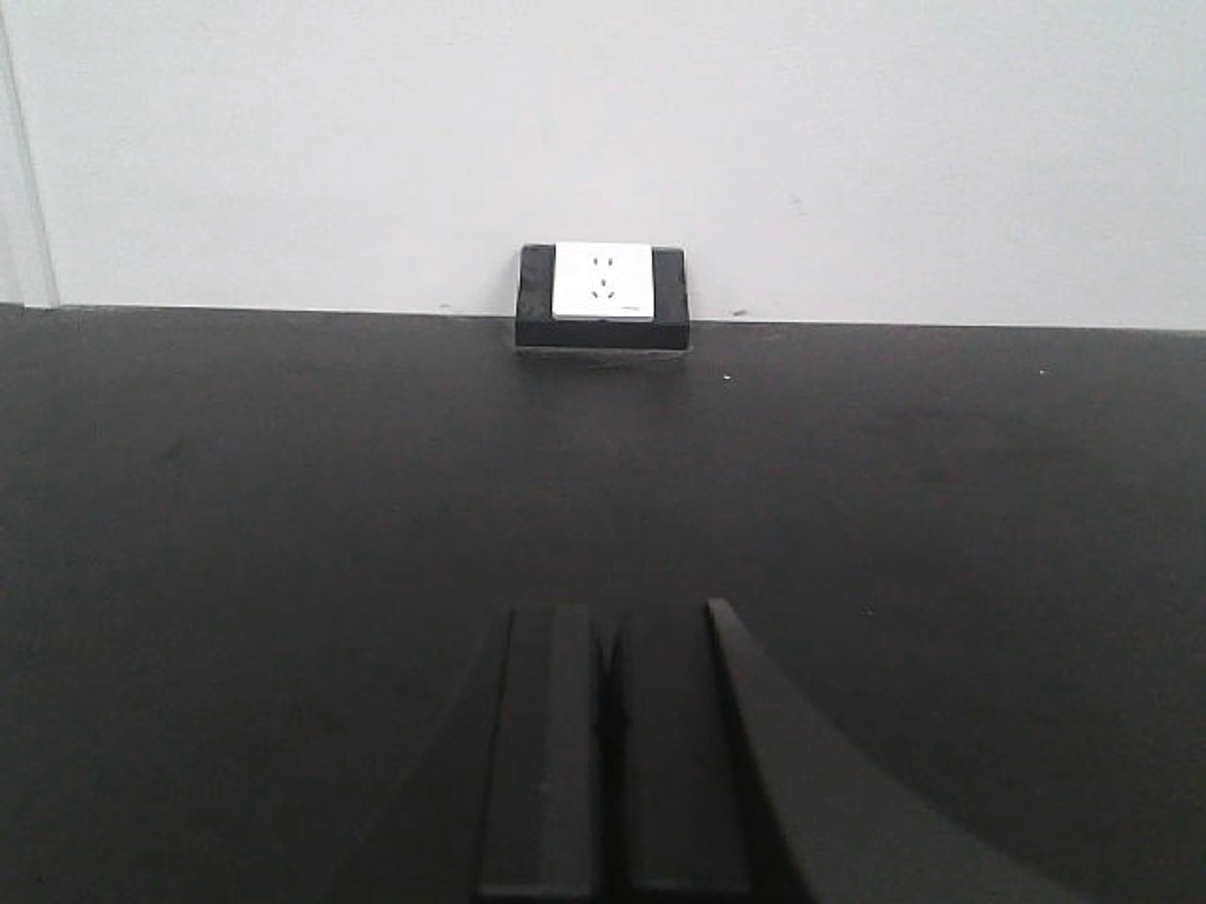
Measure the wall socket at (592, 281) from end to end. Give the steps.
Actual span ≈ 8.5 cm
Endpoints: (554, 281), (652, 281)
Apparent span = 652 - 554 = 98 px
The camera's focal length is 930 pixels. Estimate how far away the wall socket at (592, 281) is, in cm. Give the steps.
Distance = focal length · actual span / apparent span = 930 · 8.5 / 98 = 80.7 cm
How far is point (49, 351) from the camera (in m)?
0.742
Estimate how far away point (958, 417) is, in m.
0.669
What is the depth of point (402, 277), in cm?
85.6
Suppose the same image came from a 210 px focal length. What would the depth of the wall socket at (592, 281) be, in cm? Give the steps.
Distance = focal length · actual span / apparent span = 210 · 8.5 / 98 = 18.2 cm
